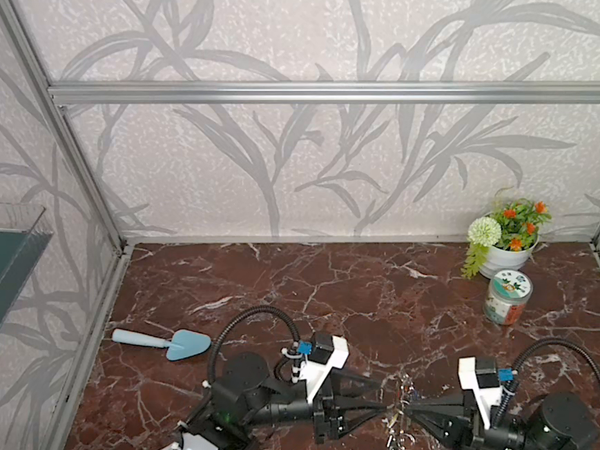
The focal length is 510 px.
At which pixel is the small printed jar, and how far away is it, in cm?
(508, 291), 103.6 cm
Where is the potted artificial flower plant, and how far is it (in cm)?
(505, 239), 106.6 cm
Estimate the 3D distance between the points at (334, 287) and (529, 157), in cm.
51.9
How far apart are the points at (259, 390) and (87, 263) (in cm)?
74.1
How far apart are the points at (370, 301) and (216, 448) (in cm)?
58.1
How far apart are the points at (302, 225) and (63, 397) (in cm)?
64.0
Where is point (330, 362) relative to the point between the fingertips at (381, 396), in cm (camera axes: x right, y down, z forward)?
-7.1, -5.7, -6.3
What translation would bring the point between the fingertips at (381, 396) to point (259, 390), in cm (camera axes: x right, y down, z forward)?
-15.8, -2.6, -8.9
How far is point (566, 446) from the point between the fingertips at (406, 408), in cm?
20.5
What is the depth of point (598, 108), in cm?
102.5
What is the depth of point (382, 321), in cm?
109.2
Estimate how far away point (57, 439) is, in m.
0.944
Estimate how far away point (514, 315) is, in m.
1.064
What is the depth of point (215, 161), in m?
1.114
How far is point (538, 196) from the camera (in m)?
1.202
